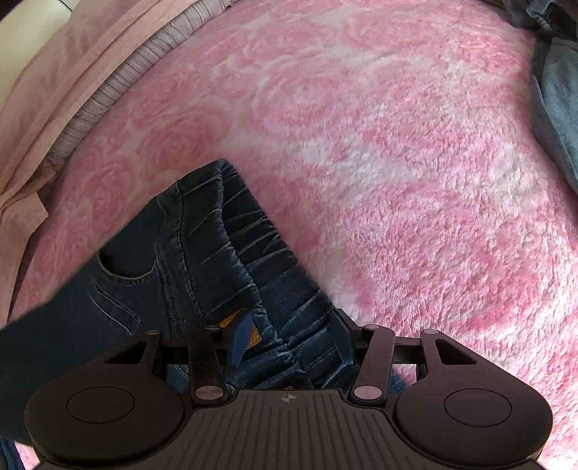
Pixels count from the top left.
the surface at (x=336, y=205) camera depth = 7.4 inches
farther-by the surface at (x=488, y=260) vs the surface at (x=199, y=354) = 2.3 inches
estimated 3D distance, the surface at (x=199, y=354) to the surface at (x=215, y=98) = 11.8 inches
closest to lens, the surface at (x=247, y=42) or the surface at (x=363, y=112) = the surface at (x=363, y=112)
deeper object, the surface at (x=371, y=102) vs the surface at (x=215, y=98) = the surface at (x=215, y=98)
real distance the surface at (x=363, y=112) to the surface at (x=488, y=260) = 6.1 inches
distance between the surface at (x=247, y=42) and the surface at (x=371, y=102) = 9.5 inches
